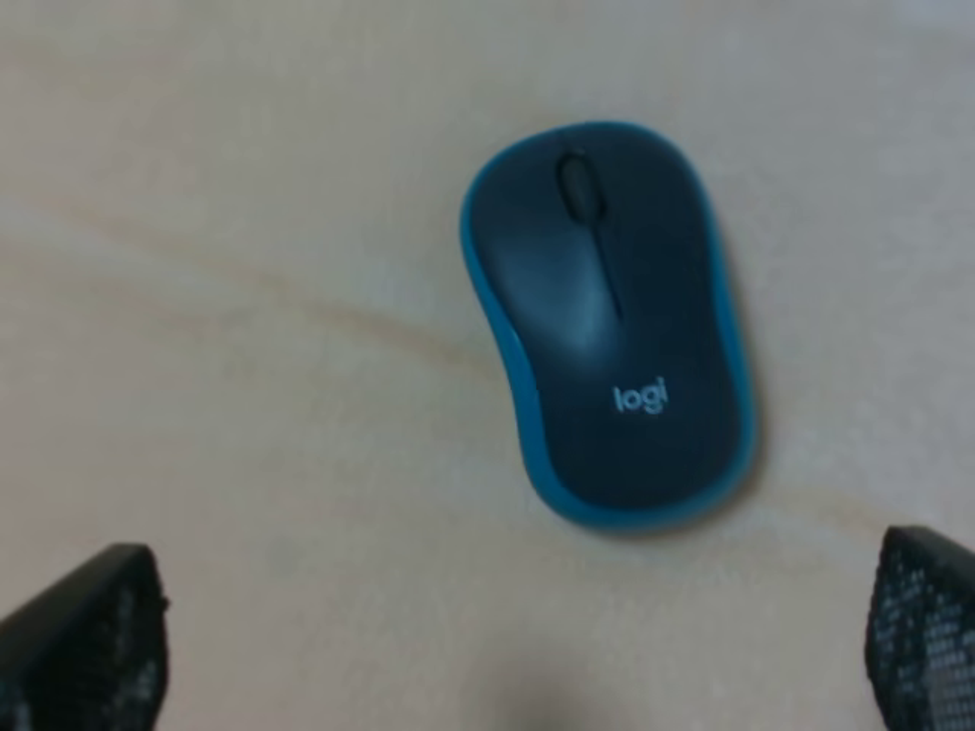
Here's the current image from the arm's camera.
Relative to the gripper's current aim, how far over and up or down is the mouse at pixel (594, 247)?
Answer: Right by 0.019 m, up by 0.024 m.
Looking down the gripper's axis, how far ahead of the tips is the mouse at pixel (594, 247)?
Answer: 0.091 m.
